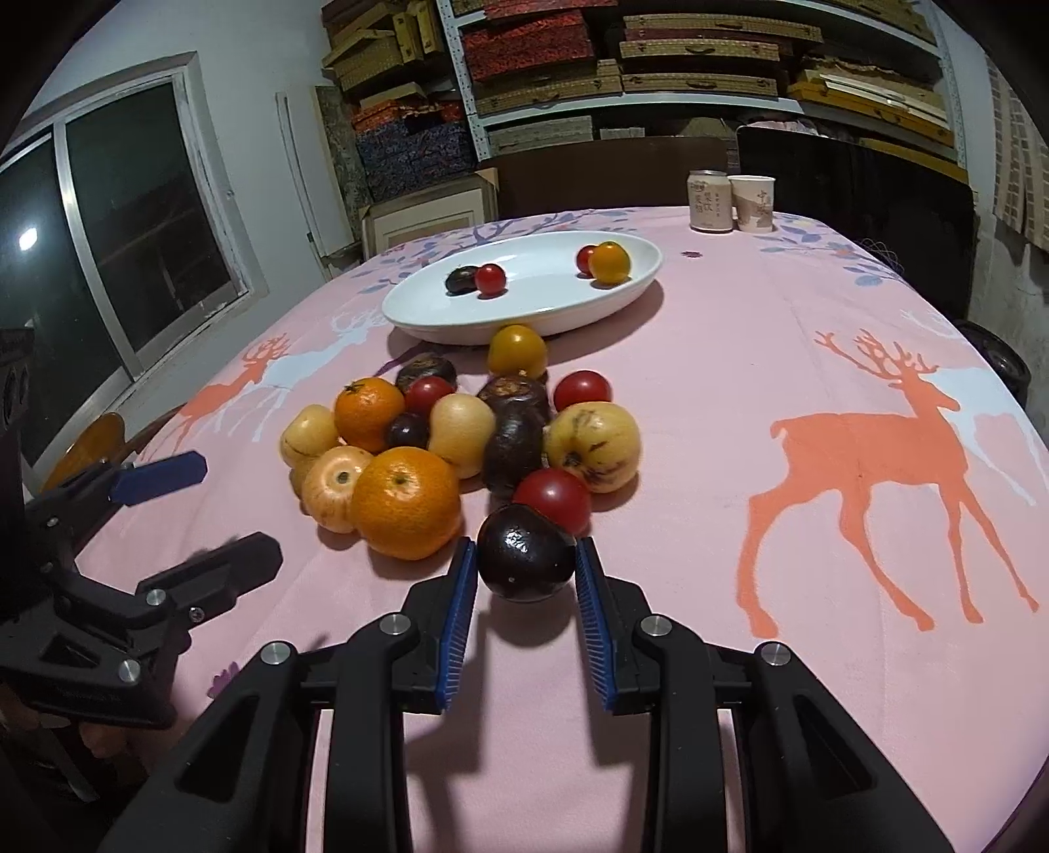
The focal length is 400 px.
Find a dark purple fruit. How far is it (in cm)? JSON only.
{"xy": [524, 551], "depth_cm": 11.1}
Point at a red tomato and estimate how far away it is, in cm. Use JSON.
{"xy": [554, 499], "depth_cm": 15.1}
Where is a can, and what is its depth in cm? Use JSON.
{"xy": [709, 201], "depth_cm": 44.1}
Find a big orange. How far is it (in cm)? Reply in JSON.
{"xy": [407, 502], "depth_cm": 14.7}
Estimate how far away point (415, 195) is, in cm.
137.6
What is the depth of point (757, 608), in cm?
12.0
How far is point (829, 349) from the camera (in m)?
0.220
